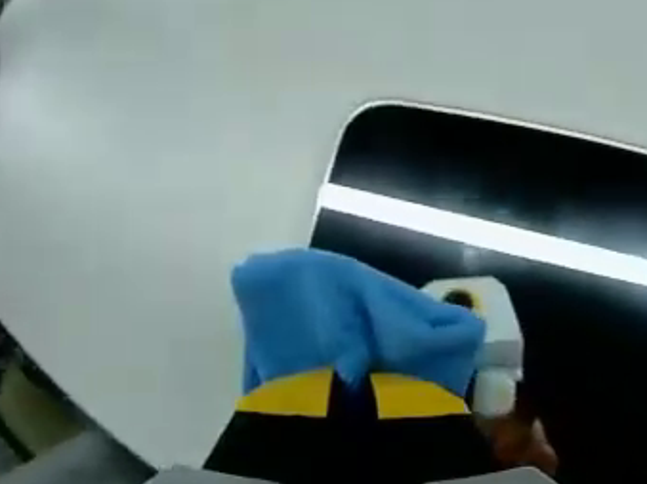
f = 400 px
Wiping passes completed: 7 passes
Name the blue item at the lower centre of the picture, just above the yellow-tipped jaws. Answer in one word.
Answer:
cloth
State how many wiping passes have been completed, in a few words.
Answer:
7 passes
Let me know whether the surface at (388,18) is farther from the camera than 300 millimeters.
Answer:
no
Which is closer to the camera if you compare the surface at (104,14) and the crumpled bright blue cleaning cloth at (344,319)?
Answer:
The crumpled bright blue cleaning cloth at (344,319) is nearer.
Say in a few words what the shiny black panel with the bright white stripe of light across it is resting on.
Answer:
a white surface
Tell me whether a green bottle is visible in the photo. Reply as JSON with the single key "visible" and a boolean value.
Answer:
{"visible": false}
